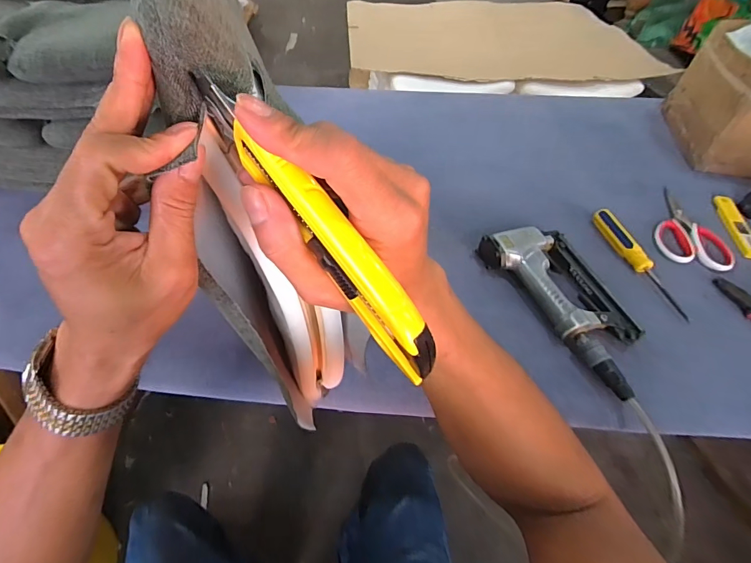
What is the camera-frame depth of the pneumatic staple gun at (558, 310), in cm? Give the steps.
Edges: (479, 241), (635, 397)
Actual size parallel to the image plane: about 30.3 cm
Apparent size = sqrt((635 - 479)^2 + (397 - 241)^2) = 221 px
Focal length: about 410 px
Depth = focal length * actual size / apparent size = 410 * 30.3 / 221 = 56.2 cm
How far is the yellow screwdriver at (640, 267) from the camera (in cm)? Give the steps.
Edges: (596, 211), (687, 320)
Actual size parallel to the image plane: about 21.3 cm
Apparent size = sqrt((687 - 596)^2 + (320 - 211)^2) = 142 px
Depth = focal length * actual size / apparent size = 410 * 21.3 / 142 = 61.5 cm
